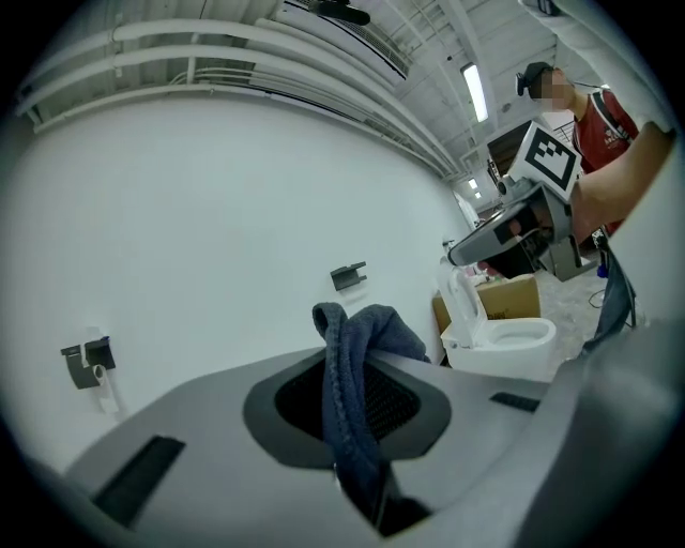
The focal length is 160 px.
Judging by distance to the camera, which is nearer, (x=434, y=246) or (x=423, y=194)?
(x=434, y=246)

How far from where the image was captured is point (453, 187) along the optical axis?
398.9 centimetres

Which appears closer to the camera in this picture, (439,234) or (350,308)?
(350,308)

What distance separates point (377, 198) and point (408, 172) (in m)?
1.240

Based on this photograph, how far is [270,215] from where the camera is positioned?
0.682m

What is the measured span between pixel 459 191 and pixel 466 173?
3.065 feet

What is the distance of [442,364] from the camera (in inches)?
45.79

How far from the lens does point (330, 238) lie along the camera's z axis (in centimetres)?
84.0

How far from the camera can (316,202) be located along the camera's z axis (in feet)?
2.804

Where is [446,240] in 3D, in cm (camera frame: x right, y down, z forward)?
(140.3, -40.3, 190.8)

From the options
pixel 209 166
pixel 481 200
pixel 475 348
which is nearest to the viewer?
pixel 209 166

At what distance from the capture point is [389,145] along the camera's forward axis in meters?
1.936

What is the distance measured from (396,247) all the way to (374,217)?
0.283m

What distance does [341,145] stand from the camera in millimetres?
1210

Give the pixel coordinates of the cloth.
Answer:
[369,332]

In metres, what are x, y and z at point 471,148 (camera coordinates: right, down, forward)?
(2.794, -2.632, 2.391)

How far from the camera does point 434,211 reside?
2.050 m

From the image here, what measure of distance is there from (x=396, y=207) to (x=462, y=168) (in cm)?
378.1
